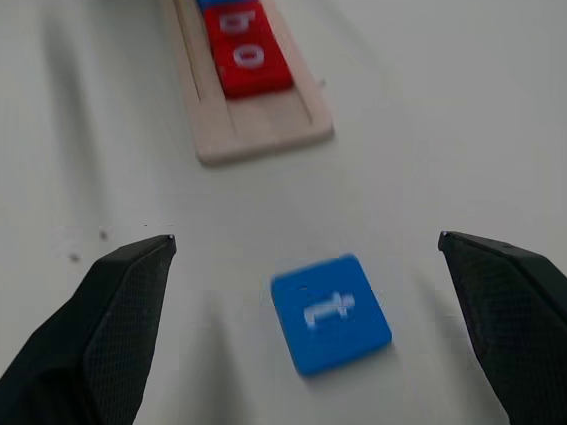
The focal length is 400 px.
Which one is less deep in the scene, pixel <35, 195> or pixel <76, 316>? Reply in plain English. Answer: That's pixel <76, 316>.
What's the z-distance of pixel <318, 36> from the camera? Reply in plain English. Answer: Maybe 20.6 cm.
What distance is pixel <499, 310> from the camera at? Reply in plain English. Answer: I'd say 7.9 cm.
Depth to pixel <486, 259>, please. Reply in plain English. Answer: It's about 8.3 cm away.
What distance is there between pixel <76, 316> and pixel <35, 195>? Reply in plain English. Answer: Roughly 11.9 cm in a straight line.
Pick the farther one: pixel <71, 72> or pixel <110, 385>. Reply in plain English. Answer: Pixel <71, 72> is deeper.
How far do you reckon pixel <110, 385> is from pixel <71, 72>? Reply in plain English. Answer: The distance is about 18.0 cm.
